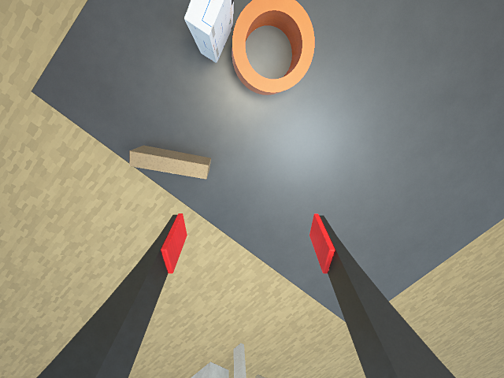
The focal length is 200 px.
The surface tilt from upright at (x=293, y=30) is 0°.
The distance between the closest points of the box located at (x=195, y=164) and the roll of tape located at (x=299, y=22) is 13 cm.
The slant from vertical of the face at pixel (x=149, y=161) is 90°.
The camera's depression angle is 68°.
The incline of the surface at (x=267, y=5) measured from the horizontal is 0°.
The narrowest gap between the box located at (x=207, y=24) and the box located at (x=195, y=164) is 14 cm.
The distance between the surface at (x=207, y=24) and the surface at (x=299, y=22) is 14 cm.
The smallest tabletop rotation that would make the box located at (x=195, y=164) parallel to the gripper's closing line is 12°.
